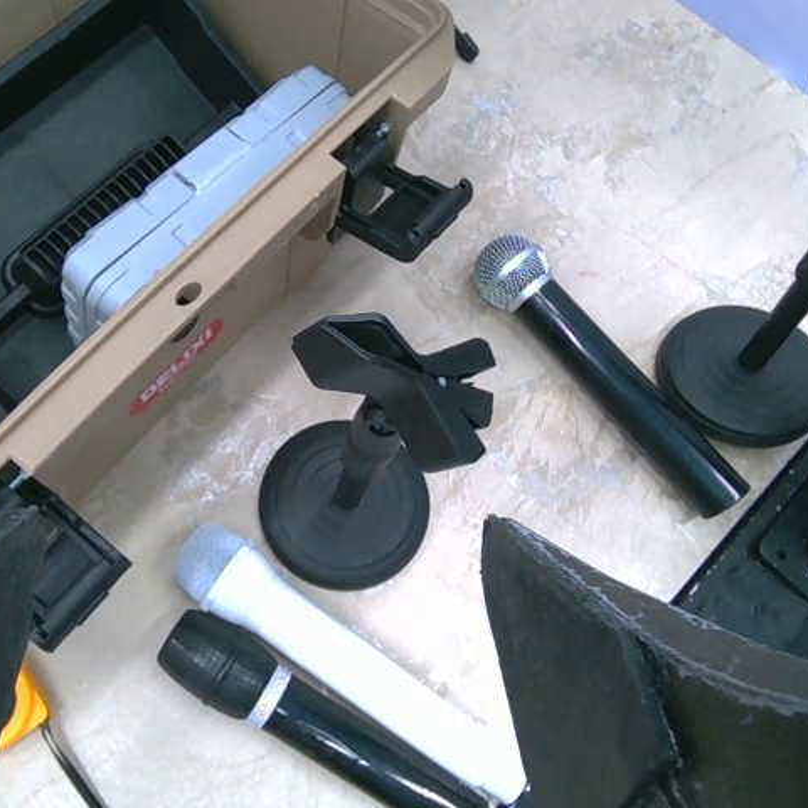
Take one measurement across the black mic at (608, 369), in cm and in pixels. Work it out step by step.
Real size ~ 22.9 cm
Endpoints: (486, 247), (739, 499)
Apparent size = sqrt((739 - 486)**2 + (499 - 247)**2) = 357 px
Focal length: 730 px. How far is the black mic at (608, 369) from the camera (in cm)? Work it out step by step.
Depth = focal length * real size / apparent size = 730 * 22.9 / 357 = 46.8 cm
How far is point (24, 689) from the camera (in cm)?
41.1
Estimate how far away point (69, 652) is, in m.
0.437
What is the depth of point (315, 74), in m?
0.413
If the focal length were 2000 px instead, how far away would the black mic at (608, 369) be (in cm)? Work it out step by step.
Depth = focal length * real size / apparent size = 2000 * 22.9 / 357 = 128.3 cm
